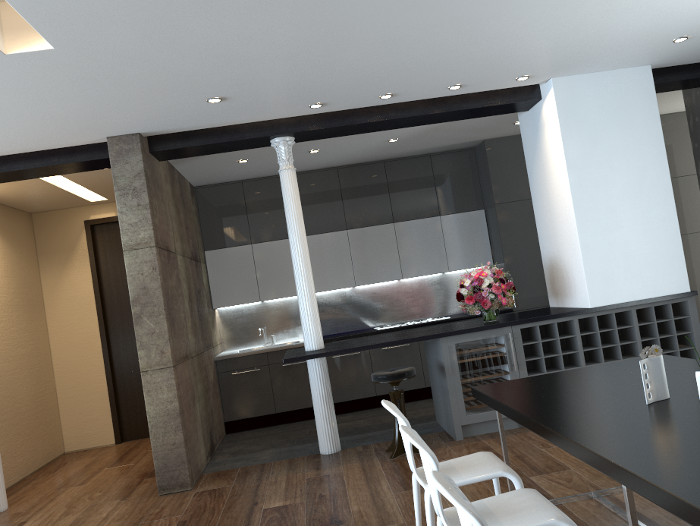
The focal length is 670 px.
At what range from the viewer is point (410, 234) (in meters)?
8.49

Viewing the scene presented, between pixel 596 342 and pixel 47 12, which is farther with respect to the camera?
pixel 596 342

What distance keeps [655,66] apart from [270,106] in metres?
3.51

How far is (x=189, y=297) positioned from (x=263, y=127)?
6.38 feet

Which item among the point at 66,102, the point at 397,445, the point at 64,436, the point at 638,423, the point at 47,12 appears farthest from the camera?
the point at 64,436

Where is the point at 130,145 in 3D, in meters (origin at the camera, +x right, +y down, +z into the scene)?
(-1.84, -0.98, 5.66)

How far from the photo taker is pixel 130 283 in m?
5.60

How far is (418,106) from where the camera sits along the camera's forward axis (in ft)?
20.1

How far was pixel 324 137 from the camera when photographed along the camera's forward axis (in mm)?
6421

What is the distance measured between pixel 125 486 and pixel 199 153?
309cm

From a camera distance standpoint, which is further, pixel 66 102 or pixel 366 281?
pixel 366 281

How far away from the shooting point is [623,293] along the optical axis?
5873 millimetres

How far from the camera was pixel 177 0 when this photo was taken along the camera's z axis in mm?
3440

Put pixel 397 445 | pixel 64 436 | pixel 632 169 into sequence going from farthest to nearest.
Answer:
1. pixel 64 436
2. pixel 632 169
3. pixel 397 445

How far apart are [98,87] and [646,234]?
15.1 ft

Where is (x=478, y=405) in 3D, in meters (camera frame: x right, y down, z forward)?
(1.12, 1.23, 5.79)

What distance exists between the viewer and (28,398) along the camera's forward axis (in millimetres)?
7544

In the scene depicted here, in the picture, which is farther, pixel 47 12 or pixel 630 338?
pixel 630 338

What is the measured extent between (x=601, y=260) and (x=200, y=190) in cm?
484

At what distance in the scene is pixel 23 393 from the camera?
24.4 ft

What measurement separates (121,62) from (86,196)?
4.42m

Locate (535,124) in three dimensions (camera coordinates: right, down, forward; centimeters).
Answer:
(179, -134, 646)

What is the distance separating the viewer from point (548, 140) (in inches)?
244
